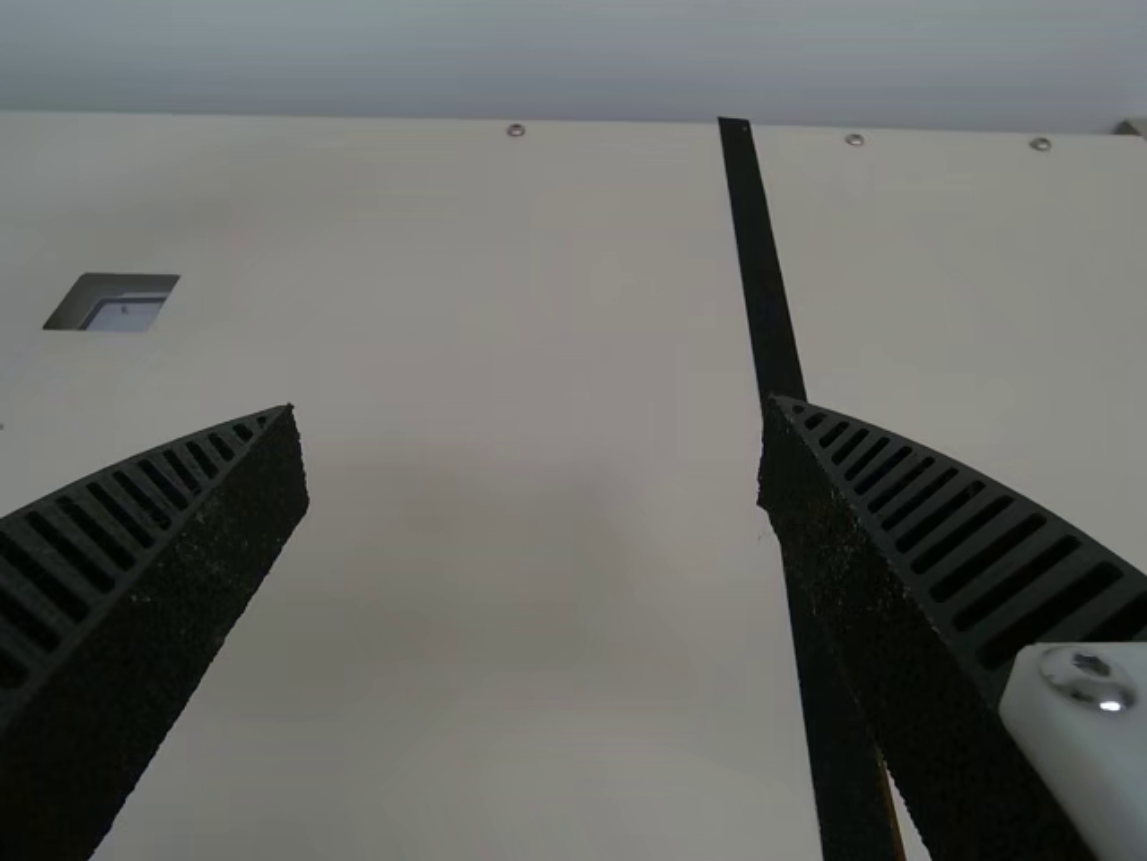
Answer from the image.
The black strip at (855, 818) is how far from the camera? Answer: 24.2 cm.
